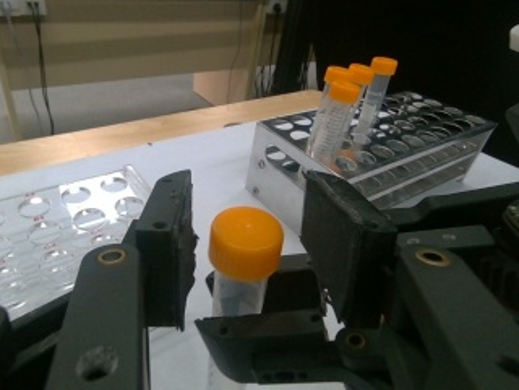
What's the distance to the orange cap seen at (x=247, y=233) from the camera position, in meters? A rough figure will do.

0.10 m

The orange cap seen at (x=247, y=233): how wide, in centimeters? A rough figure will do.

2 cm

